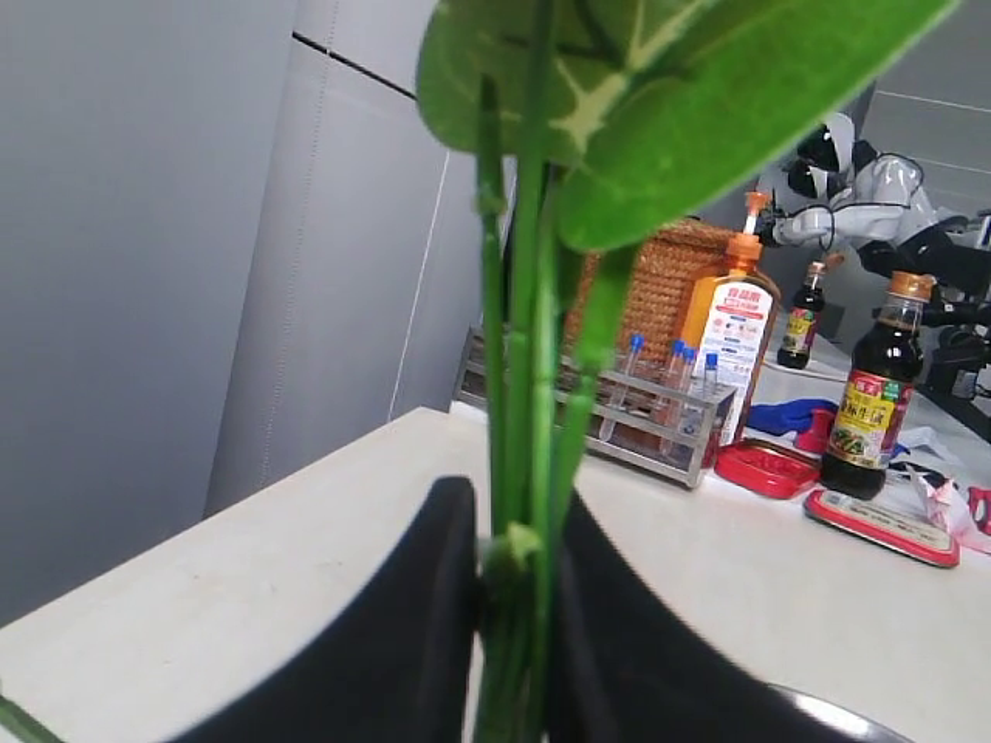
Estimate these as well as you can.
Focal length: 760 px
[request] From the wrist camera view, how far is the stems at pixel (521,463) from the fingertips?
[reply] Estimated at 1.0 in.
